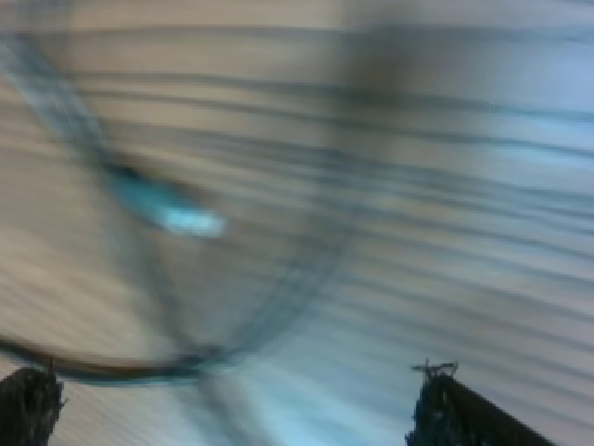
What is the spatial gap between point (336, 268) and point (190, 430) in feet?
0.261

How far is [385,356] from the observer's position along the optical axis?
146 millimetres

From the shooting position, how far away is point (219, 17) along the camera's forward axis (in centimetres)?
14.1

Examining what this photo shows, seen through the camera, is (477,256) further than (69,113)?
No

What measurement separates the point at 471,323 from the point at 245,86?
0.093m

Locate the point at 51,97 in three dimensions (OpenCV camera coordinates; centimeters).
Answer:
(-8.6, -4.4, 15.8)

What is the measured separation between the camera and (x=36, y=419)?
0.081 metres

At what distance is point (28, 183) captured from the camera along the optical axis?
0.545 ft

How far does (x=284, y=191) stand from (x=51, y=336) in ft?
0.356

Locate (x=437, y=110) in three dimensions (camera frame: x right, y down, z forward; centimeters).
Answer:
(3.7, -3.0, 13.2)

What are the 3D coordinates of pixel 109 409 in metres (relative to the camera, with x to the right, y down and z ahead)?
(-0.070, 0.070, 0.173)

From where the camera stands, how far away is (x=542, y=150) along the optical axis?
12.8cm

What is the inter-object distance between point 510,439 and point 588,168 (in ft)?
0.269

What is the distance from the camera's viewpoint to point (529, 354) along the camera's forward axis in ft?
0.449

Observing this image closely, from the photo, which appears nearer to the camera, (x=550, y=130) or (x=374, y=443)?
(x=550, y=130)

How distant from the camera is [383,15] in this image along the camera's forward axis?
131 mm

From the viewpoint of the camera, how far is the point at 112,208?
159 mm

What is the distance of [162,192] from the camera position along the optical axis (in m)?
0.154

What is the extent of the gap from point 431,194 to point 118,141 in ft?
0.327

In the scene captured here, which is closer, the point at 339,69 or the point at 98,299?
the point at 339,69
